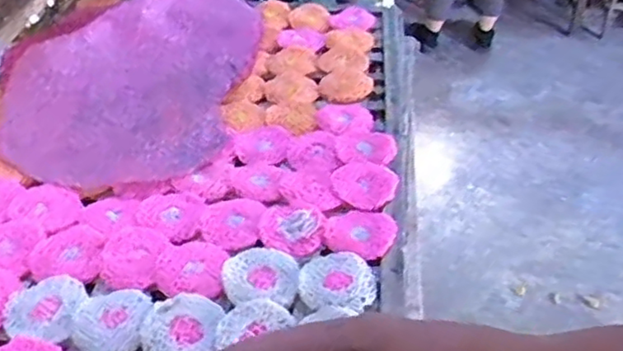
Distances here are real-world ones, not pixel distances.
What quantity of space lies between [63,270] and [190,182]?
0.18m

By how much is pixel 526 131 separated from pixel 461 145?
0.30 m

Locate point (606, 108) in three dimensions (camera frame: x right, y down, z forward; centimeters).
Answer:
(117.4, -26.8, 260.6)

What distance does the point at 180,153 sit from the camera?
32.57 inches

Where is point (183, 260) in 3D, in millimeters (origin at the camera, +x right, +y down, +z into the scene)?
(-131, 87, 670)

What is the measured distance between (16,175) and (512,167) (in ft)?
6.12

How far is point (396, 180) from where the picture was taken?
77.6 cm

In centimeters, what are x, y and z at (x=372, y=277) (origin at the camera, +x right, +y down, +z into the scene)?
(6.1, 10.2, 65.4)

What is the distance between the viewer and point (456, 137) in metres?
2.41

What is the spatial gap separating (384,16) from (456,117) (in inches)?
58.30

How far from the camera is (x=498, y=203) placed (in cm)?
214.2

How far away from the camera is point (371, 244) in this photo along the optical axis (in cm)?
69.2

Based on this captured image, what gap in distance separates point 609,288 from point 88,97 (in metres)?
1.60

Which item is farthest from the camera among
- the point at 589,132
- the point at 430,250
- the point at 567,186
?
the point at 589,132

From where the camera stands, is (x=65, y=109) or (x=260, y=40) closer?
(x=65, y=109)

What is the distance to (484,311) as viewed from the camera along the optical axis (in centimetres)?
185.4

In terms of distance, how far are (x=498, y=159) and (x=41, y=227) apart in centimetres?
190.2

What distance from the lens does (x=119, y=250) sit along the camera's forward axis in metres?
0.68

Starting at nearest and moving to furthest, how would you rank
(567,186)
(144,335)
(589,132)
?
1. (144,335)
2. (567,186)
3. (589,132)

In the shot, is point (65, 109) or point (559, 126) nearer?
point (65, 109)

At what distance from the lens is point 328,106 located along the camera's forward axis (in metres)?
0.90

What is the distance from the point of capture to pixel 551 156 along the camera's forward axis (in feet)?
7.80
